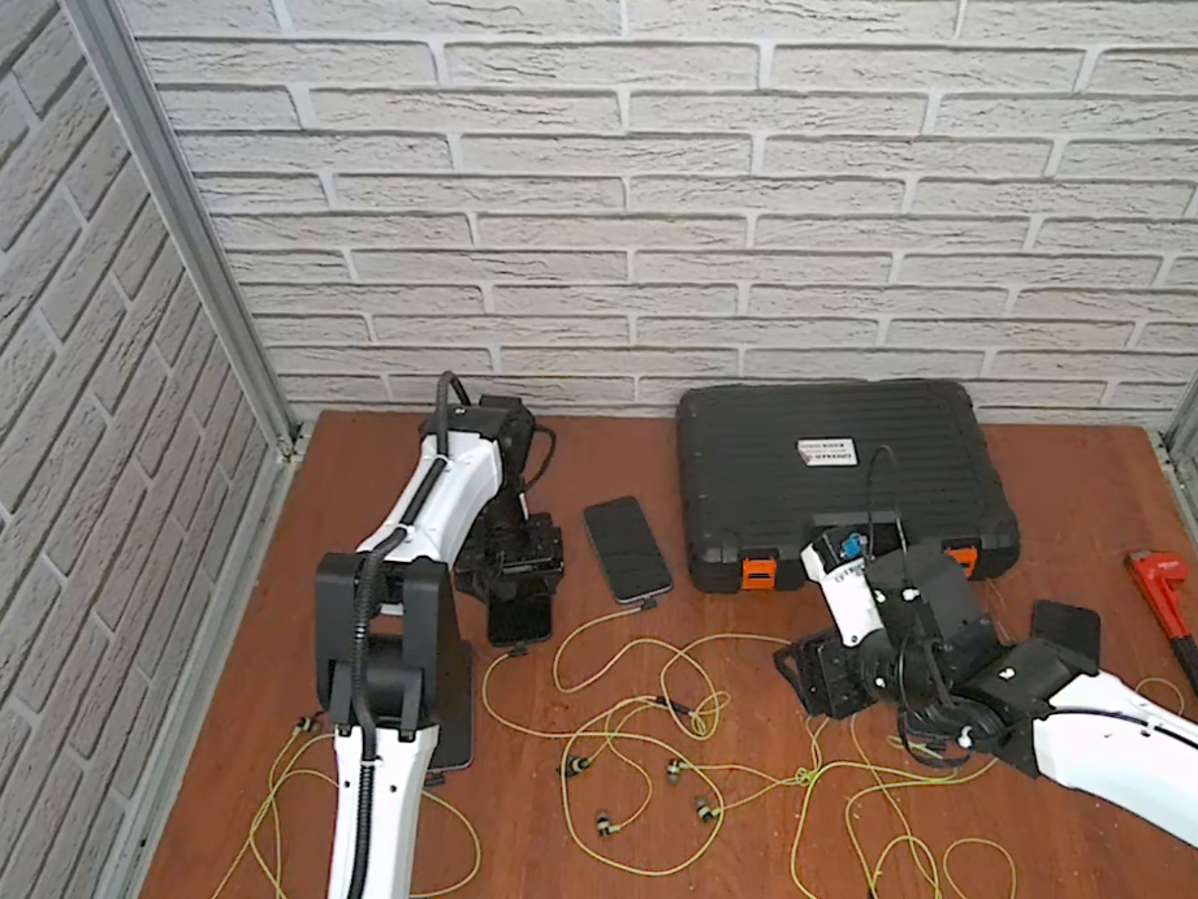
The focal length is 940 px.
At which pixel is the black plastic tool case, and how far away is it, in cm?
(913, 462), 111.0 cm
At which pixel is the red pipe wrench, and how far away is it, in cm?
(1160, 573), 107.7 cm
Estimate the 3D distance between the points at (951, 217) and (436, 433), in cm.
61.7
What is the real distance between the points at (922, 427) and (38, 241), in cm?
92.4
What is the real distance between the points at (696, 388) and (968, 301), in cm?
34.9
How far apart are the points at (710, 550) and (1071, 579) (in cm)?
42.3
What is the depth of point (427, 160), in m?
0.981
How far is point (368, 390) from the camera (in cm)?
122.3
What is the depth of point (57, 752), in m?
0.829
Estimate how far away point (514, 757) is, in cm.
95.1
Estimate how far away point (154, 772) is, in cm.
98.3
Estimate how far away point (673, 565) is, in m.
1.098
